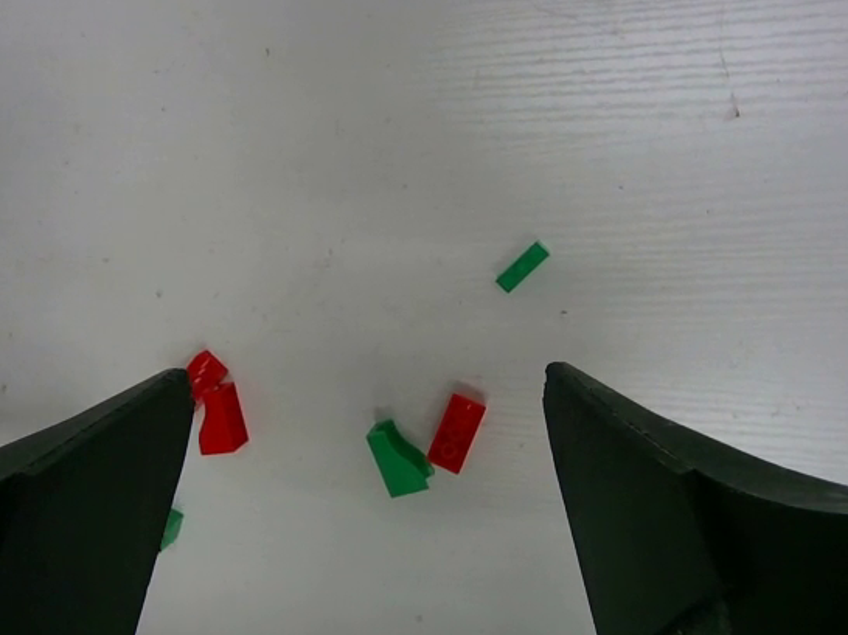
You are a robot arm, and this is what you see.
Quick one: fingertip distance to the green lego seen at (404, 466)? A rough figure will do.
0.14 meters
you're the gripper. is the red lego seen at (463, 418) less than 0.17 meters from your fingertips? Write 1 for yes and 0 for no.
1
Compute the distance along the gripper's forward axis from the finger tips to the small green brick seen at (535, 255). A rough figure will do.
0.10 meters
How far apart sideways are the gripper tips and the small green brick seen at (535, 255), and in what direction? A rough figure will do.
0.07 meters right
